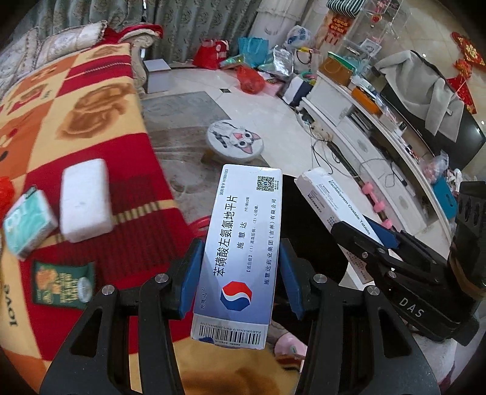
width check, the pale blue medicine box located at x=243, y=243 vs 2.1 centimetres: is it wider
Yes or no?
Yes.
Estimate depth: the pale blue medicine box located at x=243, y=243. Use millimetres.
113 millimetres.
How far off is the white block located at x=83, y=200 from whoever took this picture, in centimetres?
13.9 centimetres.
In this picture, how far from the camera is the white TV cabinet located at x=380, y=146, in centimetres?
113.8 centimetres.
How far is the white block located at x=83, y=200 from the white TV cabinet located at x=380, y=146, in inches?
65.4 inches.
